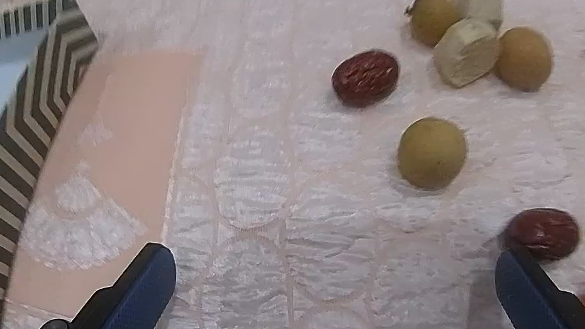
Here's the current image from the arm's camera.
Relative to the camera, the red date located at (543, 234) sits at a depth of 0.108m.
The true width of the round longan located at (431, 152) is 0.023m.
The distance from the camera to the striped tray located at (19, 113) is 0.130m.
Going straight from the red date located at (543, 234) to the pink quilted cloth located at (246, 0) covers 0.187m.
